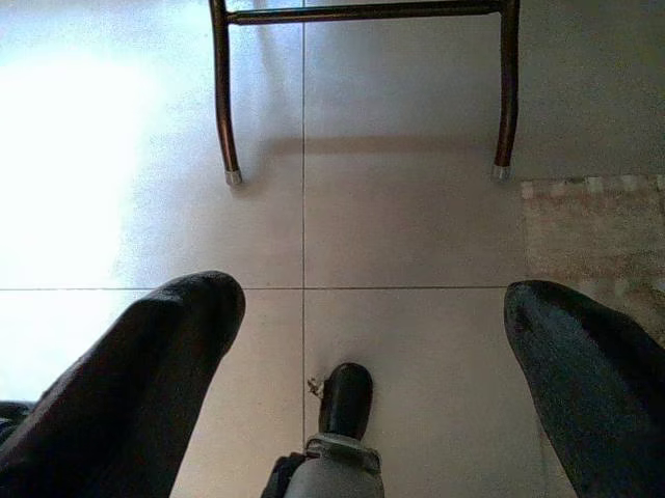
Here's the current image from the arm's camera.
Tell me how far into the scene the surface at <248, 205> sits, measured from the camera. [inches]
27.5 in
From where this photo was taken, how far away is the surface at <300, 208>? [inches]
27.2 in
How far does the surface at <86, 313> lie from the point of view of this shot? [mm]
701 mm
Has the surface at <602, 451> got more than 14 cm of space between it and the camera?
No
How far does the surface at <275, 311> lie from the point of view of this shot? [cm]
67.2 cm
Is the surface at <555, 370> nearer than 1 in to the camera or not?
No
